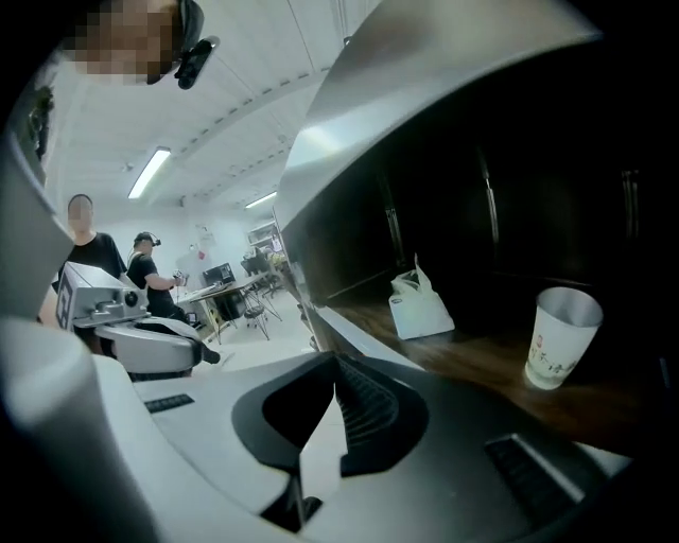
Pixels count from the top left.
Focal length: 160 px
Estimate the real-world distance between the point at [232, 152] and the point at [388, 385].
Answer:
Best guess: 3368 mm.
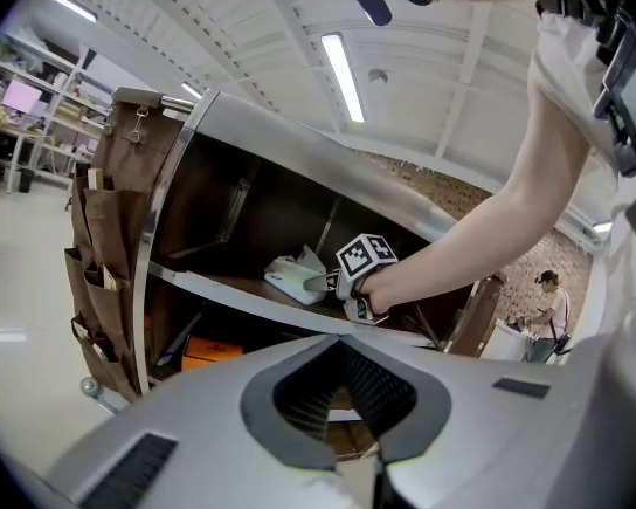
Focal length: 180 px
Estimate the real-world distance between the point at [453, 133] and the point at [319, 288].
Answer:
Best guess: 2127 mm.
